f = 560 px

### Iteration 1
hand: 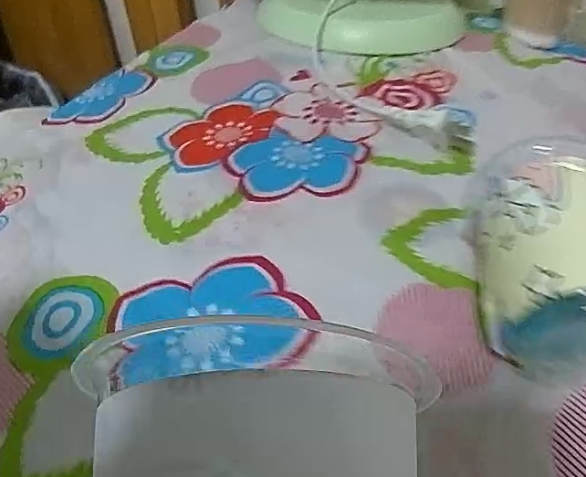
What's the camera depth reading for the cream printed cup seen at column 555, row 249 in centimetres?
17.7cm
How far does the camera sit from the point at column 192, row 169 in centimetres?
30.7cm
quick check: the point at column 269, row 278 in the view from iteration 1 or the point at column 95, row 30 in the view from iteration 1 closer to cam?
the point at column 269, row 278 in the view from iteration 1
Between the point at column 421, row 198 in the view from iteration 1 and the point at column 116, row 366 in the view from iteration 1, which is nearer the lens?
the point at column 116, row 366 in the view from iteration 1

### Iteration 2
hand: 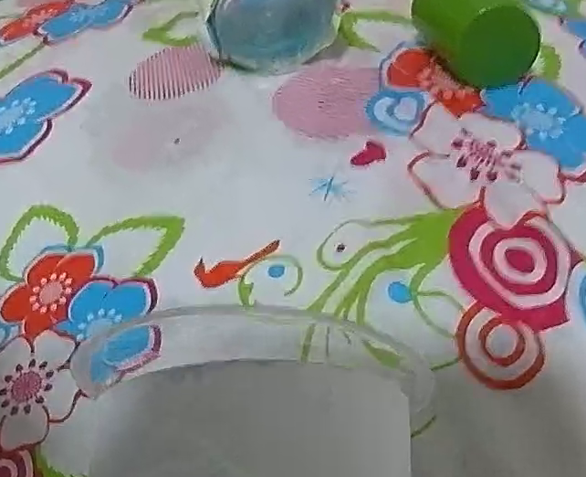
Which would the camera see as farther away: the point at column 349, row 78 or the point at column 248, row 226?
the point at column 349, row 78
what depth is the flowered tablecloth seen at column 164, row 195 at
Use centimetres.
21.7cm
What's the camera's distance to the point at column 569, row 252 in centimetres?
18.9cm

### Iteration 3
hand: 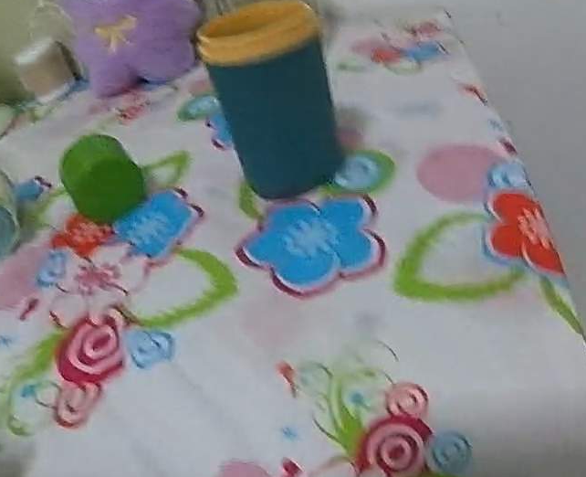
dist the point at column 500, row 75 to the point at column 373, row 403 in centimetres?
54.5cm
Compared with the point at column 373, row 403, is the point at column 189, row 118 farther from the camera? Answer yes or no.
yes
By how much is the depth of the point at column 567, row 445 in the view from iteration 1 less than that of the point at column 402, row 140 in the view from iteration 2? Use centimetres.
5.0cm

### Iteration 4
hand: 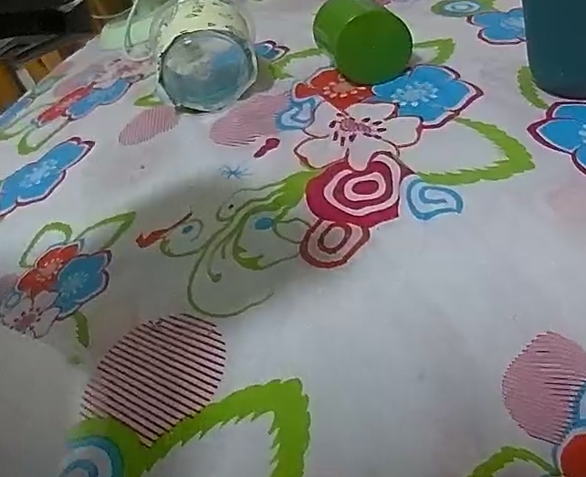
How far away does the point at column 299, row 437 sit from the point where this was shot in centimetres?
16.2cm
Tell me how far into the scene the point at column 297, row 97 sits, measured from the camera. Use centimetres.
34.6cm
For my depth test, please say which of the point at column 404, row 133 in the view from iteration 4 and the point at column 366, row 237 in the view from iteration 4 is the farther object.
the point at column 404, row 133 in the view from iteration 4

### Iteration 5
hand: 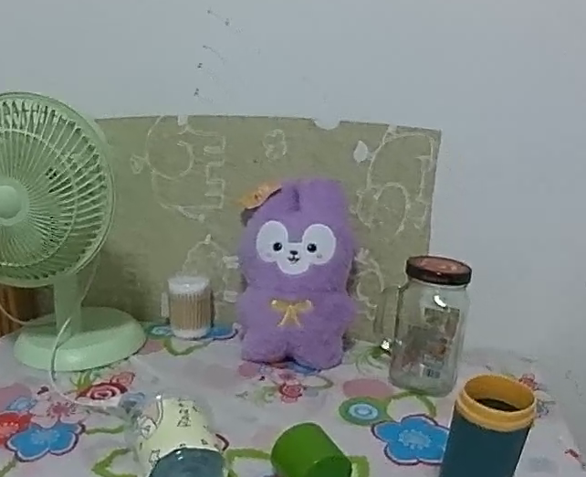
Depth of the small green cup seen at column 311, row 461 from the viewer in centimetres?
39.0cm
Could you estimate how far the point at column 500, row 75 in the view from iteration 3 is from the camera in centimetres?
63.5cm
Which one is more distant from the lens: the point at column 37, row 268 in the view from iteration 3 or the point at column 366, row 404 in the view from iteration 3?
the point at column 37, row 268 in the view from iteration 3
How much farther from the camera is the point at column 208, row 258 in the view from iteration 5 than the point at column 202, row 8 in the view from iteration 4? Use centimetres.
38.7cm
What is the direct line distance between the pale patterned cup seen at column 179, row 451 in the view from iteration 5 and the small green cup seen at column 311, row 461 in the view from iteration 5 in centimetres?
9.8cm
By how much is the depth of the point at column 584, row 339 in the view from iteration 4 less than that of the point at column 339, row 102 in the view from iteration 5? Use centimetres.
52.3cm
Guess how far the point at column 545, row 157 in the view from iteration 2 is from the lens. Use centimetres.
22.6cm
